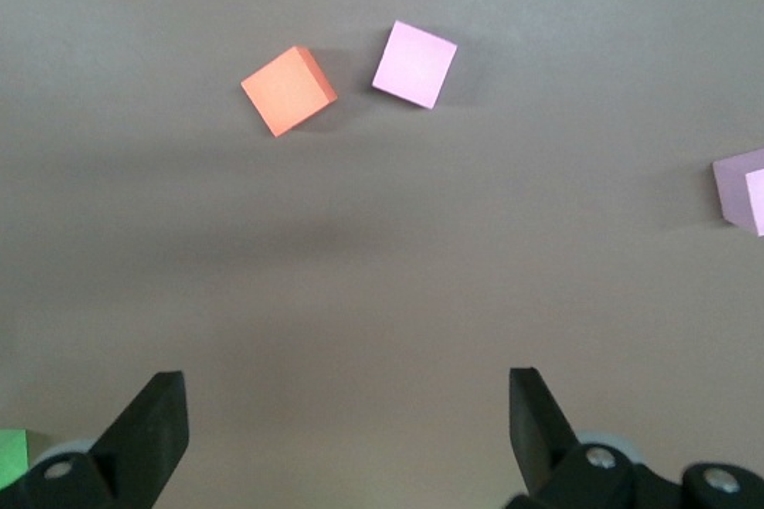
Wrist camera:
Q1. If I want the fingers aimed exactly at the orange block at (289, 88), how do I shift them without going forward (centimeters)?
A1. left by 7.4, up by 10.0

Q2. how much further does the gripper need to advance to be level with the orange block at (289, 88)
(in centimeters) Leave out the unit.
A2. 35.2

